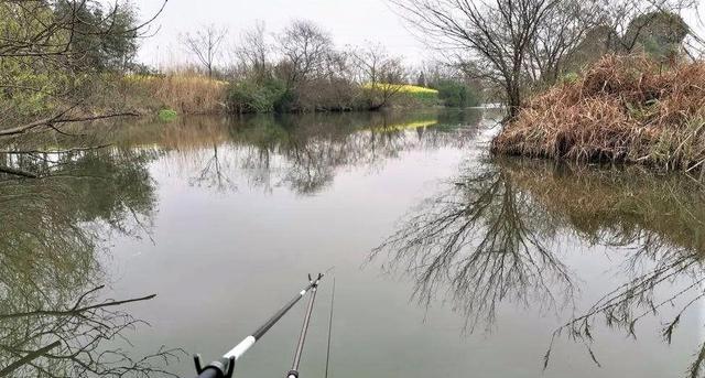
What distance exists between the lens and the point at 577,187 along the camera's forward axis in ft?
21.2

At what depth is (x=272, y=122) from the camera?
22.4 metres

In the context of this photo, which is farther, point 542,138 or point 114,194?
point 542,138

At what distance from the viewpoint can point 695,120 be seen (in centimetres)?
706

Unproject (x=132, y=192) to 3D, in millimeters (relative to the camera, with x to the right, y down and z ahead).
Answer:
(-2970, 45, 6934)

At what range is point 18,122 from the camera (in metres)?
8.15

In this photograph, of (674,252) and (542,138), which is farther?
(542,138)

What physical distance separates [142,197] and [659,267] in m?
5.71

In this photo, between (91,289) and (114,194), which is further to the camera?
(114,194)

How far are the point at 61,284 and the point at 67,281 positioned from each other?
0.08 metres

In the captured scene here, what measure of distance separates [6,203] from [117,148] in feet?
22.1

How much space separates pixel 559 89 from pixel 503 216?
18.3 ft

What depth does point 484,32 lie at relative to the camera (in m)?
10.8

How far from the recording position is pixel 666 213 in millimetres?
5008

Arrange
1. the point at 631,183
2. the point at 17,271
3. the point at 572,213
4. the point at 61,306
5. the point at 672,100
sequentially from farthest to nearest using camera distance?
the point at 672,100 > the point at 631,183 > the point at 572,213 > the point at 17,271 > the point at 61,306

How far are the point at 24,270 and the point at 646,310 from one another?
13.8 ft

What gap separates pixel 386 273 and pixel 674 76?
7.30 m

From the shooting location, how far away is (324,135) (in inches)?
630

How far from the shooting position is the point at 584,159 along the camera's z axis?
27.9 feet

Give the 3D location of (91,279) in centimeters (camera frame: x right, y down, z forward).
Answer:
(-186, 65, 366)

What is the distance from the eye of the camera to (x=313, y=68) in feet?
110

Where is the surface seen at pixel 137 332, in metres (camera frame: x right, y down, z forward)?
(-1.18, 0.79, 2.82)

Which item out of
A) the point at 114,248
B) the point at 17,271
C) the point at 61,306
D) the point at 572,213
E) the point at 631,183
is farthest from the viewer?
the point at 631,183
